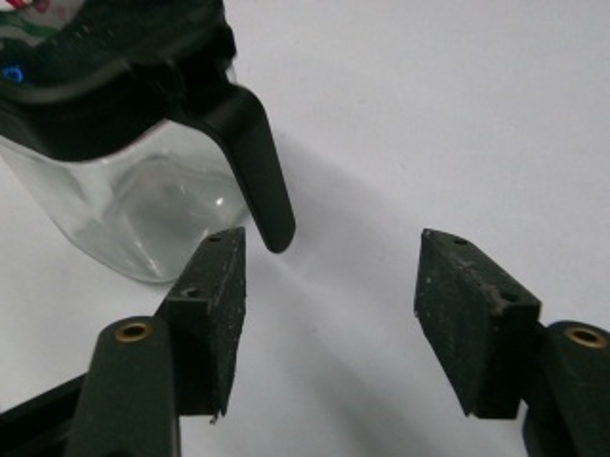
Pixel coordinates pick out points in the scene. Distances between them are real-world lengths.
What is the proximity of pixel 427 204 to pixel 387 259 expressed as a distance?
0.117 feet

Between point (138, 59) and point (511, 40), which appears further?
point (511, 40)

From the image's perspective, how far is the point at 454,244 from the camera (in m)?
0.091

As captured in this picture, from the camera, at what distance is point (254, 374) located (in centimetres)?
14.1

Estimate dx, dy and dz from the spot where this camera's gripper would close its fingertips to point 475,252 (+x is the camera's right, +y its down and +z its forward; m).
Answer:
(0.030, -0.001, -0.025)

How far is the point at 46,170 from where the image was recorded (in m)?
0.123

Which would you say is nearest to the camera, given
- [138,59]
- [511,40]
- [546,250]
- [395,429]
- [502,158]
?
[138,59]

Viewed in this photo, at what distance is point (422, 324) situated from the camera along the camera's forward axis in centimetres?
9.9

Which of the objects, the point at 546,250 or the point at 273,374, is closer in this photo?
the point at 273,374

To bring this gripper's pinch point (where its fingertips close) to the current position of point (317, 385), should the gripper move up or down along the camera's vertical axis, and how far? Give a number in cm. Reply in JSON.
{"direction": "down", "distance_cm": 4.6}

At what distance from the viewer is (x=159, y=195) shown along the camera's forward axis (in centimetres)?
19.7

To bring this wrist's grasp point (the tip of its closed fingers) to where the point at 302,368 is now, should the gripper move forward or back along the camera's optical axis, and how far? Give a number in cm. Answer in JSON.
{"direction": "forward", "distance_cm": 2.9}

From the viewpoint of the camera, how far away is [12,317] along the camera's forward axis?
0.160 metres

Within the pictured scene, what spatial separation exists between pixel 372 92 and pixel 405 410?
0.178 m

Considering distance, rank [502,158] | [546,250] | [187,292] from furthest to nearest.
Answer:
1. [502,158]
2. [546,250]
3. [187,292]

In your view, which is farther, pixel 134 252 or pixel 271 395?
pixel 134 252

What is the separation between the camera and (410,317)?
15.1cm

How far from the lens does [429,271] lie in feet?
0.311

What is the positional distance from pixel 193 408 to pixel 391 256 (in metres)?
0.114

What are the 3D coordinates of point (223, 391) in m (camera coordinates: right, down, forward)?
(-0.014, 0.029, 0.072)

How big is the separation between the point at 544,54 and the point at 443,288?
9.43 inches

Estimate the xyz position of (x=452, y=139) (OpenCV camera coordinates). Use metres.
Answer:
(0.074, -0.045, 0.211)

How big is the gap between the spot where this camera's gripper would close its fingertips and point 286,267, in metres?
0.058

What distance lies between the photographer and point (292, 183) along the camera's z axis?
0.654ft

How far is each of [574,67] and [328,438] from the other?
248mm

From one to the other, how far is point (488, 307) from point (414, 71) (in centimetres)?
21.9

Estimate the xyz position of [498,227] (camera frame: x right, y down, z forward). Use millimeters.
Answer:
(80, 0, 173)
